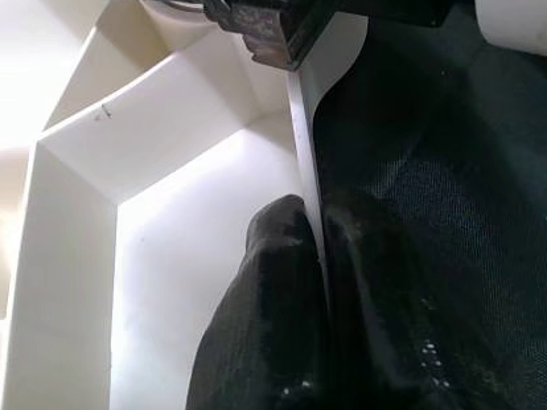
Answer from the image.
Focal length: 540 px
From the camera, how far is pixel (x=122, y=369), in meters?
It's 0.131 meters away.

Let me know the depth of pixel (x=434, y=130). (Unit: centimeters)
Approximately 15.7 centimeters.

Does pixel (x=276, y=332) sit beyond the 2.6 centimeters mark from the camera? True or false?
True.

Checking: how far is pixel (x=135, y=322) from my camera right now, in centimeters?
Estimated at 13.7 centimeters.

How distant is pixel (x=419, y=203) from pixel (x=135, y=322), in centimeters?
The distance is about 8.2 centimeters.

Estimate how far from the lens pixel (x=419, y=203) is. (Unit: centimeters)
15.0 centimeters.

